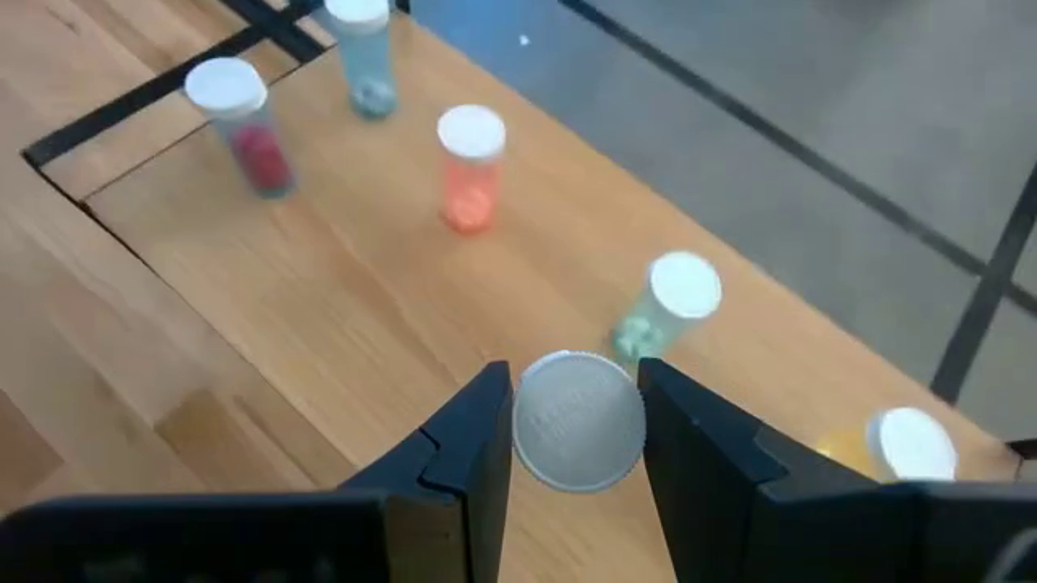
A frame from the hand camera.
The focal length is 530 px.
(1) Someone says the cap located at (577, 413) is farther from the camera than the orange-pink bottle located at (473, 135). Are they right?
Solution: no
(2) Suppose the cap located at (577, 413) and the orange-pink bottle located at (473, 135) were shifted, keeping their distances from the camera, so it looked straight through both. Which would be in front, the cap located at (577, 413) or the orange-pink bottle located at (473, 135)?
Solution: the cap
